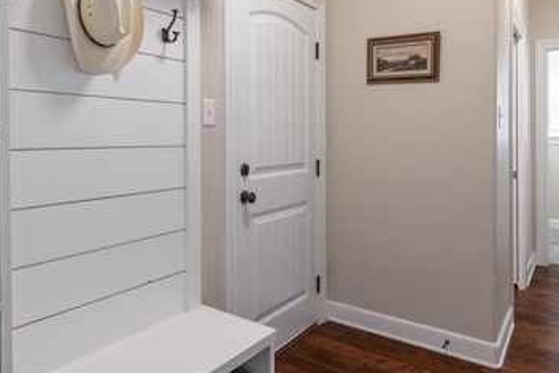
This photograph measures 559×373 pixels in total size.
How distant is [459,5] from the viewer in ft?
7.33

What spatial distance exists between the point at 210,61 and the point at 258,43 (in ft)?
1.23

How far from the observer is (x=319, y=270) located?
278 centimetres

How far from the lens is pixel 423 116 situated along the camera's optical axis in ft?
7.93

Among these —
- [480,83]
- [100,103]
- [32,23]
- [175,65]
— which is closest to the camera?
[32,23]

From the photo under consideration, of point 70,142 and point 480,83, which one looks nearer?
point 70,142

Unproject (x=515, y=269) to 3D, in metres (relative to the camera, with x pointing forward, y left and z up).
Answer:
(3.50, -1.82, -0.62)

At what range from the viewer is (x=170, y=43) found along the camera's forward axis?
157 cm

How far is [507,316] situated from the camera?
105 inches

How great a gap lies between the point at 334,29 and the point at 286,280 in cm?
156

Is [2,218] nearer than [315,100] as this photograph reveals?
Yes

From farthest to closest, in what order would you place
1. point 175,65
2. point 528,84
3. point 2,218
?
point 528,84, point 175,65, point 2,218

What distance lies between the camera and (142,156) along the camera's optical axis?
59.8 inches

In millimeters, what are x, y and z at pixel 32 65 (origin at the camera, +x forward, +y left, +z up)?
(1171, 711, 350)

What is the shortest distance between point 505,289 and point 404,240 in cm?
67

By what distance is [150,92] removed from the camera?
1.52 meters

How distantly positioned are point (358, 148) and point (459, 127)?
59cm

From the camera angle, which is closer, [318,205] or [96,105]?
[96,105]

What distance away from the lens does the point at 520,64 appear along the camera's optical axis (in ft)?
11.2

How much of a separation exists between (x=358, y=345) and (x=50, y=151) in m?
2.00

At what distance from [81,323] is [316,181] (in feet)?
5.37

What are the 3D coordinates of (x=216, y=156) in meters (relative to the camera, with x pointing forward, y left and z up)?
(1.92, 0.29, 0.14)

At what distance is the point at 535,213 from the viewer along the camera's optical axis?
409cm
